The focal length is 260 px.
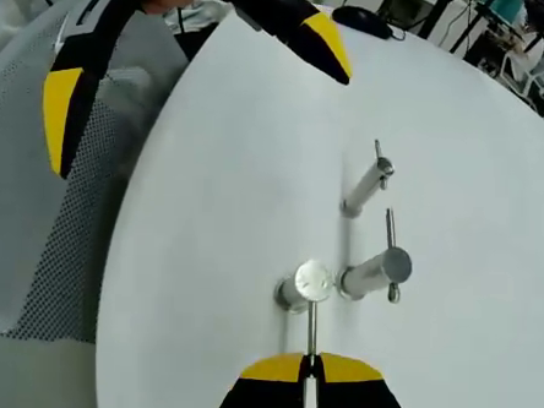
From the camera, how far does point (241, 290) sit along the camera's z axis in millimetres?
168

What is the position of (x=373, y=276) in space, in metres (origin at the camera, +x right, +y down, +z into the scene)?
(0.055, 0.039, 0.129)

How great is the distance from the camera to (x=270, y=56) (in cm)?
28.7

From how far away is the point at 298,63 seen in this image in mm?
287

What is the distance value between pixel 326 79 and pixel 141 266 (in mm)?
269

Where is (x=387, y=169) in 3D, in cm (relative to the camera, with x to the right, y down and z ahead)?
(6.9, -2.2, 14.5)

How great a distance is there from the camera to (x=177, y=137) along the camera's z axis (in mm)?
219

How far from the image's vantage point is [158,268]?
0.168 meters

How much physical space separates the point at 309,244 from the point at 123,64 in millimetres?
243

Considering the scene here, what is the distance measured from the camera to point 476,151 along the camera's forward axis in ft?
0.873

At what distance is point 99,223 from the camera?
0.624 ft

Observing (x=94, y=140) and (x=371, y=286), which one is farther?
(x=94, y=140)

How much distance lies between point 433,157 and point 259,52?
24.3 centimetres

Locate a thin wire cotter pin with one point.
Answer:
(313, 331)

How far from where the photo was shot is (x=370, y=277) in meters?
0.132

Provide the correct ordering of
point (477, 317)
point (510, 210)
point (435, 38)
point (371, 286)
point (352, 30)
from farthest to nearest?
point (435, 38)
point (352, 30)
point (510, 210)
point (477, 317)
point (371, 286)

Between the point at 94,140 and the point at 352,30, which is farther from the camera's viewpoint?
the point at 352,30

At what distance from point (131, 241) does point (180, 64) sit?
21.8 cm
